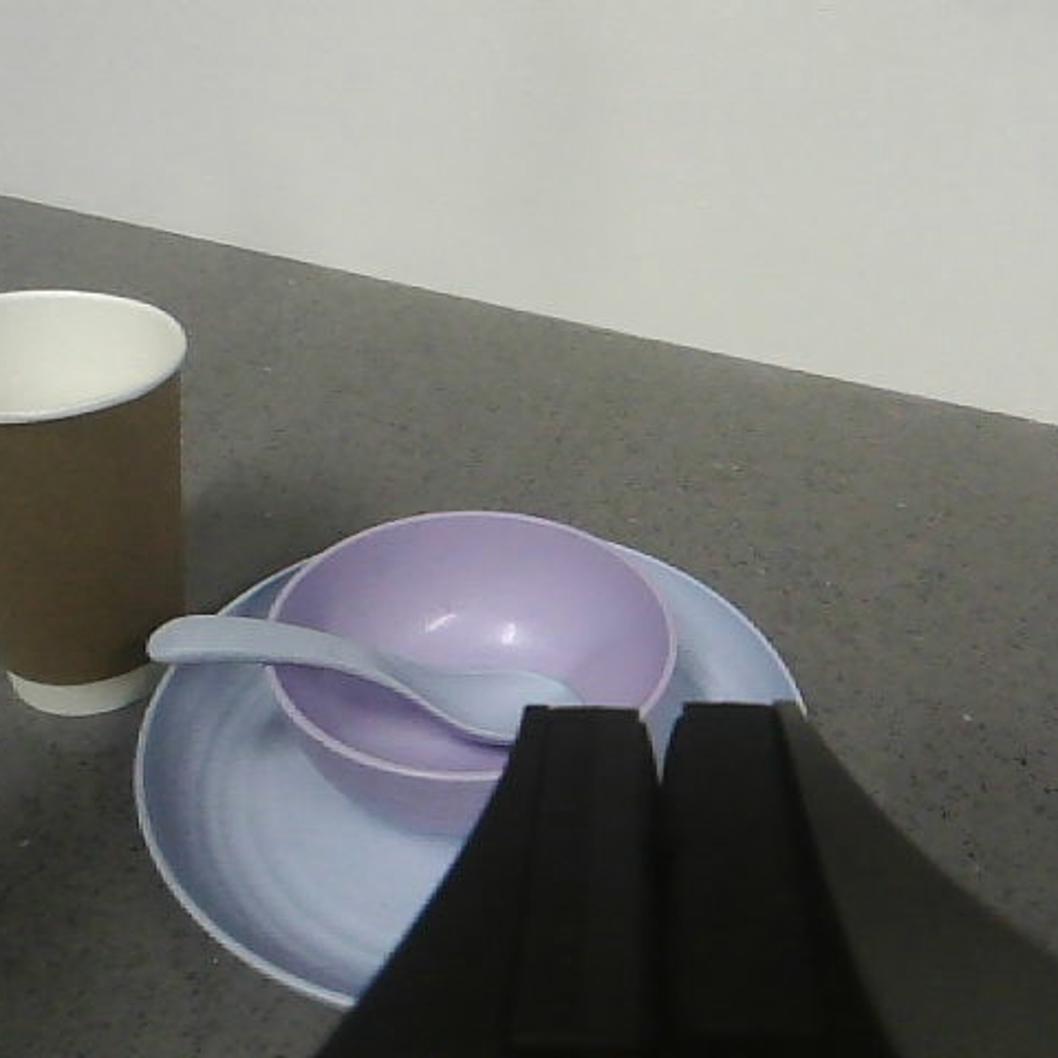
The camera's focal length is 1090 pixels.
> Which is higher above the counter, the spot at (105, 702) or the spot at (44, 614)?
The spot at (44, 614).
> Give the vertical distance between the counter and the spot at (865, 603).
About 0.000 m.
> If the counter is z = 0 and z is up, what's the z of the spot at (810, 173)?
About 0.123 m.
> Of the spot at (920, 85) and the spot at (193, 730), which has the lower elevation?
The spot at (193, 730).
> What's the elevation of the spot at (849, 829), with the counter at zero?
About 0.227 m.
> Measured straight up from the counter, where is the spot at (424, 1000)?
About 0.229 m.
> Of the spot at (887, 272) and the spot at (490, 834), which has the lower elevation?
The spot at (887, 272).
